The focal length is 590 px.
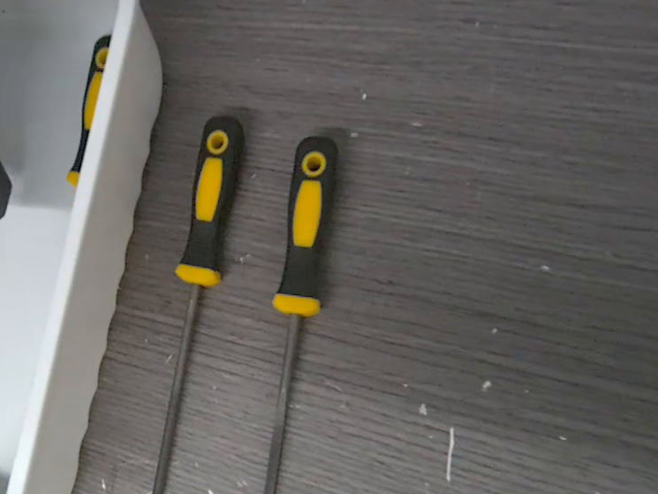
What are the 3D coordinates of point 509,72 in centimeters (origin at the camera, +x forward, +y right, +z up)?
(24.1, 5.8, 5.5)

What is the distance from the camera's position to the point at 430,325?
22.4cm

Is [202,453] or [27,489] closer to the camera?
[27,489]

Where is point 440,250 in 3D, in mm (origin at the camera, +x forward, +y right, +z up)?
(229, 36, -2)

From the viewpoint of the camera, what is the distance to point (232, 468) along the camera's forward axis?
0.218 m

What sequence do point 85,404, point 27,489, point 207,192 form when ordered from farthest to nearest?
point 207,192, point 85,404, point 27,489

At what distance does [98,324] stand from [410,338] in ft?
0.368

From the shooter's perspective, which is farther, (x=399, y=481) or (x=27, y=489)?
(x=399, y=481)

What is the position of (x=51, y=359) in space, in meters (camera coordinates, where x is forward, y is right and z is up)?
(0.163, -0.083, -0.031)

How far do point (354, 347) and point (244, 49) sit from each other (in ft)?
0.398

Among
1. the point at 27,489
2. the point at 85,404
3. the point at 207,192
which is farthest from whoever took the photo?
the point at 207,192

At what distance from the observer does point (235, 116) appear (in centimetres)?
24.7

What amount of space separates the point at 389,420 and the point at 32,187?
0.569 feet

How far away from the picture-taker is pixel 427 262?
0.229 meters

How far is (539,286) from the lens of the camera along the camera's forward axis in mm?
224

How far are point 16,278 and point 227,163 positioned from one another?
10.5 cm

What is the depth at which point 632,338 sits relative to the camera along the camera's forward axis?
0.219 meters

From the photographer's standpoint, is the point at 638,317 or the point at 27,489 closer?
the point at 27,489

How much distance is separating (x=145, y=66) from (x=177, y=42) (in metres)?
0.049

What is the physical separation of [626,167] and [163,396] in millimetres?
174

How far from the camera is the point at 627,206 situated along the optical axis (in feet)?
0.747

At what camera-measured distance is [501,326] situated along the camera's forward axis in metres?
0.222

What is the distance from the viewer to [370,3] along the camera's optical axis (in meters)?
0.251
